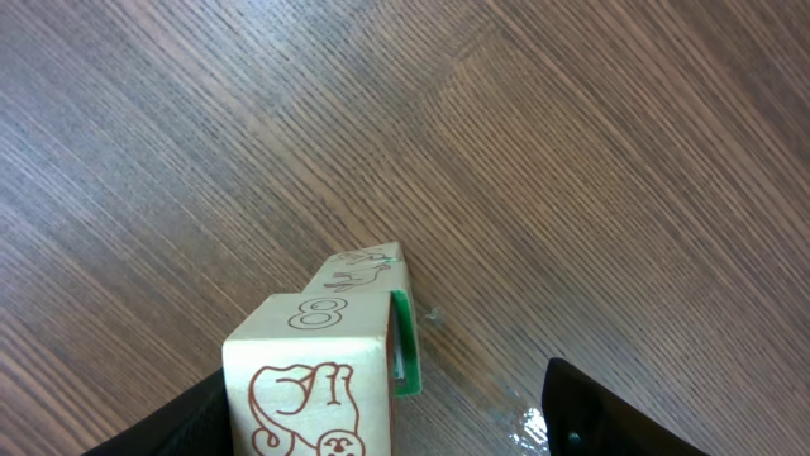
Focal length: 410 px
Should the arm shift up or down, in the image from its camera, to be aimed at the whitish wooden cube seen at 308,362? up
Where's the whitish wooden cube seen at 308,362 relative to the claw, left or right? left
